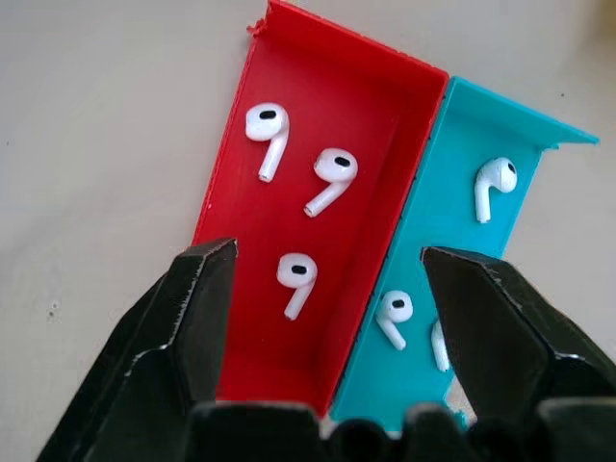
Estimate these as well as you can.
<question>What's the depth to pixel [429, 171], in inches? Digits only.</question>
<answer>6.7</answer>
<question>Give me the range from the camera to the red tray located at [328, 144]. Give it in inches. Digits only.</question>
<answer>6.3</answer>
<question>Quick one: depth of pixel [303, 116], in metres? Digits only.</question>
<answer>0.157</answer>
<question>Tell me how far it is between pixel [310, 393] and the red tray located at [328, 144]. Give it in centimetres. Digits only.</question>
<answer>10.7</answer>
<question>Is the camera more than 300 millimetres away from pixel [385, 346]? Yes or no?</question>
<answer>No.</answer>
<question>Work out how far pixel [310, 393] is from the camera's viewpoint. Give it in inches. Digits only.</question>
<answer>6.5</answer>
